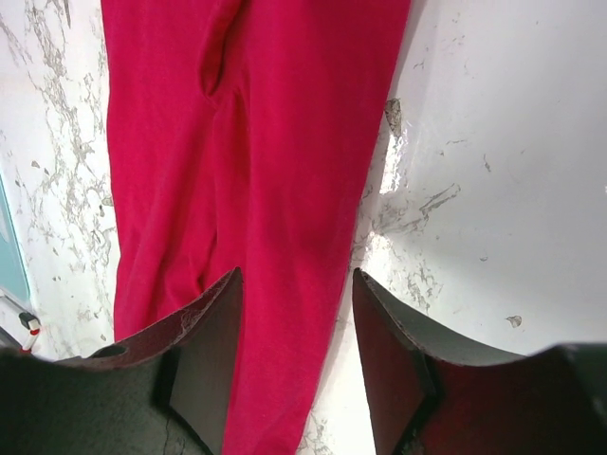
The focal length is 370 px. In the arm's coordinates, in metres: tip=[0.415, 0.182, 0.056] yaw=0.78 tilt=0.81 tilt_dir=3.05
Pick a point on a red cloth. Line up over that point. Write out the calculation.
Red cloth: pixel (248, 103)
Going straight down, the gripper lands at: (335, 256)
Error right in the picture ≈ -0.041 m
Error up in the picture ≈ 0.069 m
Picture right, in the arm's axes = (cos(yaw), sin(yaw)) = (cos(0.78), sin(0.78)) = (0.711, 0.703)
Picture up, in the arm's axes = (-sin(yaw), cos(yaw)) = (-0.703, 0.711)
Move = error right · picture right + error up · picture up = -0.041 · (0.711, 0.703) + 0.069 · (-0.703, 0.711) = (-0.078, 0.020) m
New position = tip + move = (0.415, 0.182) + (-0.078, 0.020) = (0.337, 0.202) m
Distance to move = √((-0.078)² + 0.020²) = 0.081 m
Lined up before the move (within 0.02 m)? 0.081 ≥ 0.02, so no
